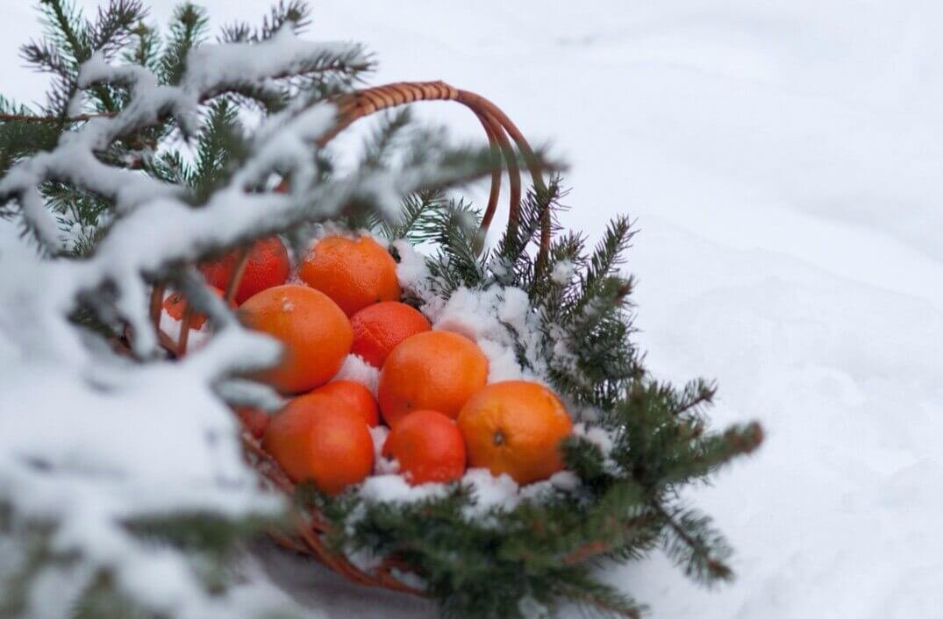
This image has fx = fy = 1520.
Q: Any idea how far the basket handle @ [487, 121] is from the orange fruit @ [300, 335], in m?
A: 0.215 m
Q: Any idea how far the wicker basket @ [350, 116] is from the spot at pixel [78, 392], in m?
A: 0.270 m
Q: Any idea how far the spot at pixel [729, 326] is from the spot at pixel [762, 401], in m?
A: 0.136 m
